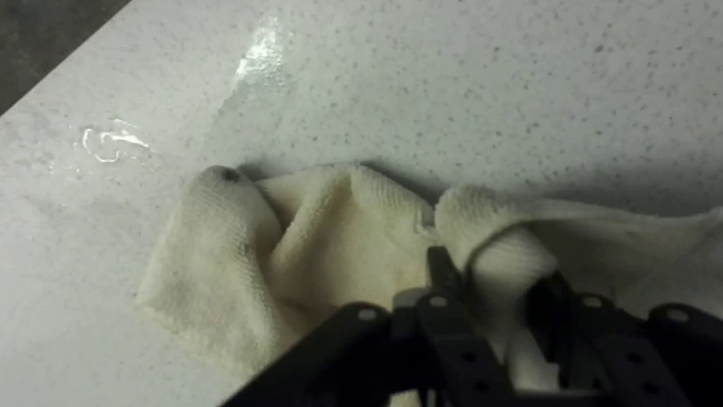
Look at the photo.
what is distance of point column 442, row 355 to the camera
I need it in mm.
roughly 96 mm
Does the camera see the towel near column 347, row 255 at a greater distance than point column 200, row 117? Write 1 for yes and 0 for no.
0
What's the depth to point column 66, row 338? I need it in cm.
roughly 40.0 cm
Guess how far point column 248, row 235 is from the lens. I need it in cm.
roughly 20.6 cm
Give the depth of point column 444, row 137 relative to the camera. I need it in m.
roughly 0.200 m
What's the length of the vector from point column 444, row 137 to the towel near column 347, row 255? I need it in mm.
roughly 66 mm
